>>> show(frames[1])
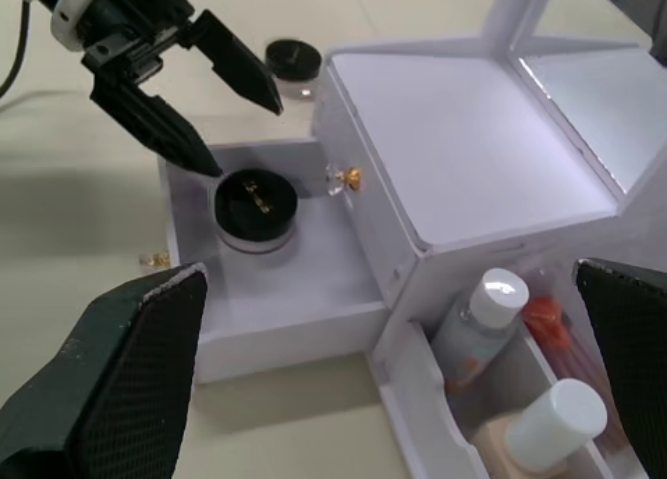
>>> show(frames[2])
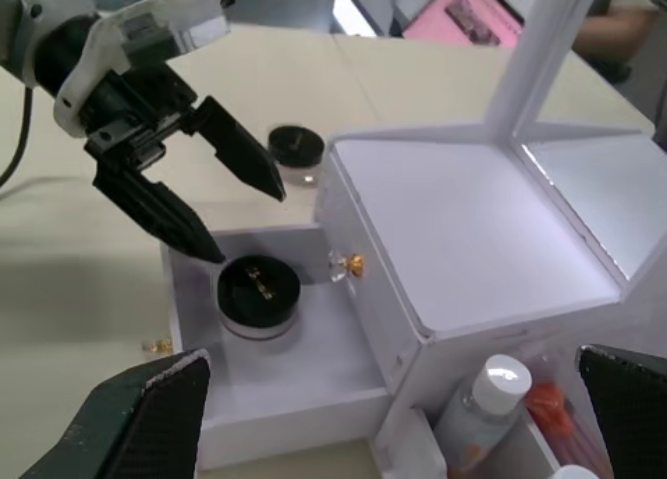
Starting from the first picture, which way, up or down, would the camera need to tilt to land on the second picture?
up
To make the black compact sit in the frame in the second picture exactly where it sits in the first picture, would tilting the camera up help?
no
